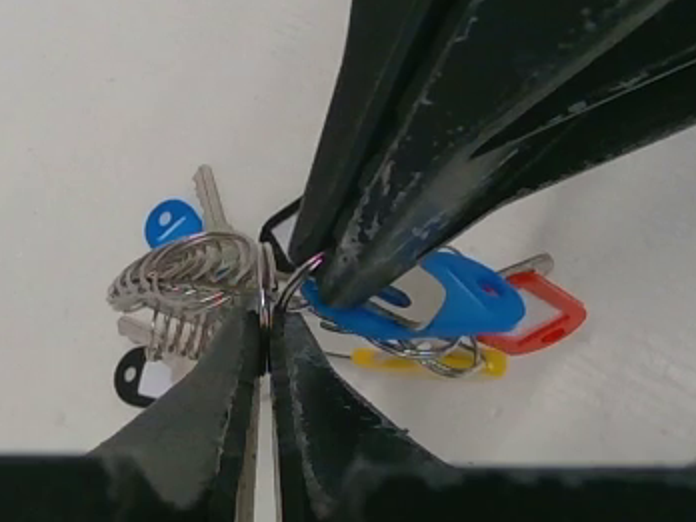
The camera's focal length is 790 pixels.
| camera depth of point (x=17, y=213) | 325 millimeters |
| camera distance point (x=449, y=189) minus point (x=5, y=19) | -250 millimeters |
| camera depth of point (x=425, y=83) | 87 millimeters |
